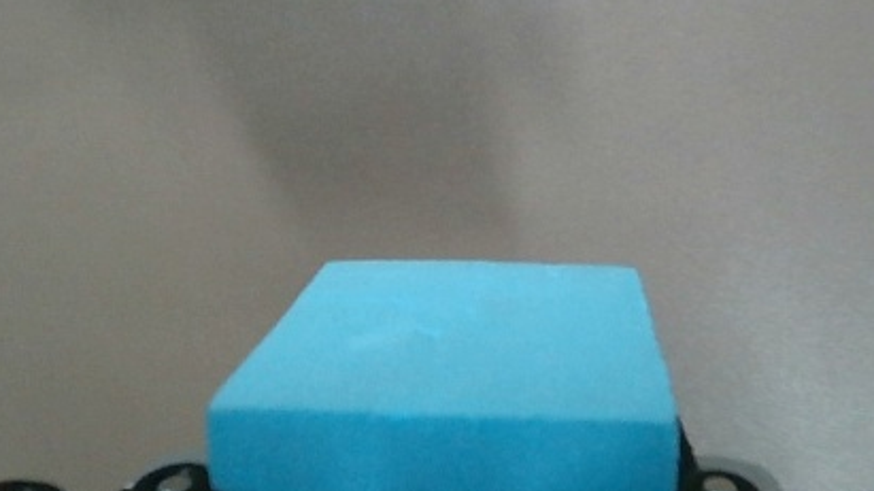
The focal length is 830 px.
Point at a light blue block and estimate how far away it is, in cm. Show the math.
Pixel: (445, 443)
Endpoints: (211, 443), (677, 443)
Span in pixels = 677 - 211 = 466 px
Physical span ≈ 6.1 cm
Distance from the camera = focal length * physical span / span in pixels = 830 * 6.1 / 466 = 10.9 cm
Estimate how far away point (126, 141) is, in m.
0.26
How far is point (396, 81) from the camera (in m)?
0.26
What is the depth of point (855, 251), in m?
0.25
